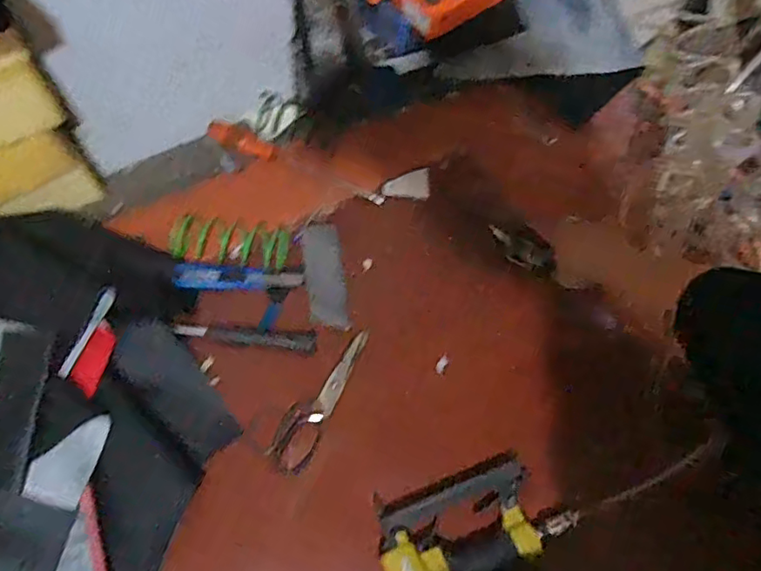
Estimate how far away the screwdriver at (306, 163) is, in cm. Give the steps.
Opposite edges: (206, 131), (383, 199)
Physical span parallel to the image plane ≈ 26.9 cm
Span in the image = √((383 - 206)² + (199 - 131)²) = 190 px
Focal length ≈ 570 px
Depth = focal length × physical span / span in the image = 570 × 26.9 / 190 = 80.7 cm
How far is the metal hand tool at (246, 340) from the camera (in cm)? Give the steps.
Opposite edges: (174, 333), (317, 343)
Physical span parallel to the image plane ≈ 17.6 cm
Span in the image = √((317 - 174)² + (343 - 333)²) = 143 px
Depth = focal length × physical span / span in the image = 570 × 17.6 / 143 = 70.2 cm
